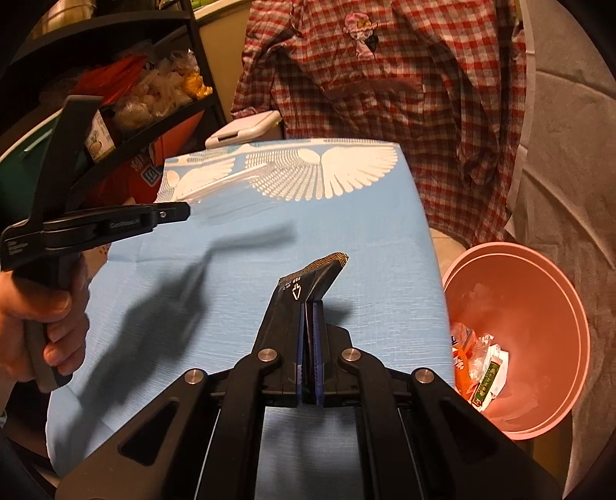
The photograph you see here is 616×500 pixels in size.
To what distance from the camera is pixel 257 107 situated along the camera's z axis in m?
0.688

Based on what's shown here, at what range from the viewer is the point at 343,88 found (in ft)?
1.808

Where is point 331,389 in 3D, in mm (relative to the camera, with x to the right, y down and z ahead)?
(7, 41, 62)

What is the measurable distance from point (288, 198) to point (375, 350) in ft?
0.773

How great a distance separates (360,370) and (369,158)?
0.362 metres

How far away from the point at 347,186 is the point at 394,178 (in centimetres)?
6.8

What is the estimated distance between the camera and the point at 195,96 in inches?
24.88

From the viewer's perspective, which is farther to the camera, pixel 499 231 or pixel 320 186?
pixel 499 231

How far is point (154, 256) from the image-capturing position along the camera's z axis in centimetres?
28.2

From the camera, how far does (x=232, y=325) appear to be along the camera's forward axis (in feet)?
0.624

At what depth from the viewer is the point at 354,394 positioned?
0.062 meters

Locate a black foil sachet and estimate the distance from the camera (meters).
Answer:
(308, 281), 0.128 meters

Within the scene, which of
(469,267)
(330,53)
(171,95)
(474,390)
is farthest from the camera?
(171,95)

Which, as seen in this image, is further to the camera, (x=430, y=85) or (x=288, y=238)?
(x=430, y=85)

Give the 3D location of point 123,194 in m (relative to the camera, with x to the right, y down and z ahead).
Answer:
(-0.470, -0.149, 0.453)

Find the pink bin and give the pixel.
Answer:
(539,331)

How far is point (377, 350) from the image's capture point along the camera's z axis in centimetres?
14.8

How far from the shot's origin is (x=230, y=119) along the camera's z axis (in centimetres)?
74.8

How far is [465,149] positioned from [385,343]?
0.466 meters
